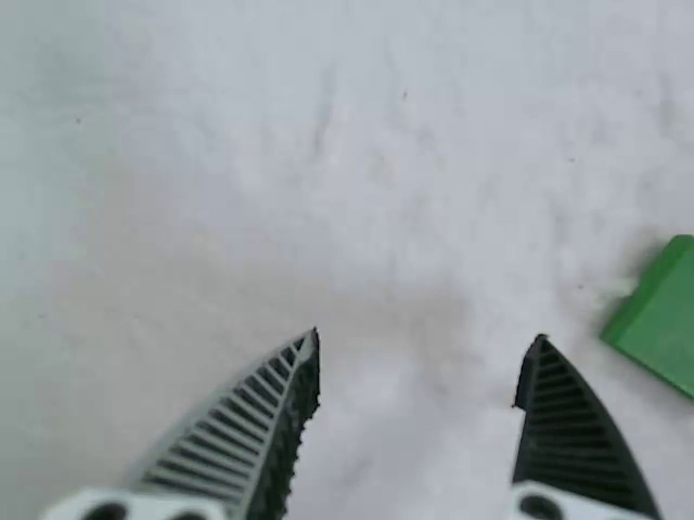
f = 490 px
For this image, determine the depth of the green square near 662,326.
Approx. 12.8 centimetres.

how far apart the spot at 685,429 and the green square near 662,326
Approx. 3.1 centimetres.

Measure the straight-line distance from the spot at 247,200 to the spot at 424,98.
Approx. 6.0 centimetres.

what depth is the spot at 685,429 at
Approx. 13.4 centimetres.

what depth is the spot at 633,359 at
Approx. 13.0 centimetres.

